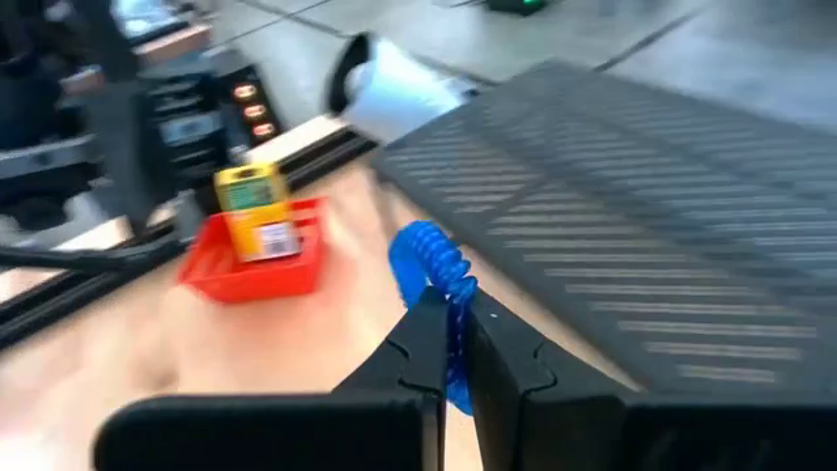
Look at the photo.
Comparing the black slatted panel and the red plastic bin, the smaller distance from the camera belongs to the black slatted panel.
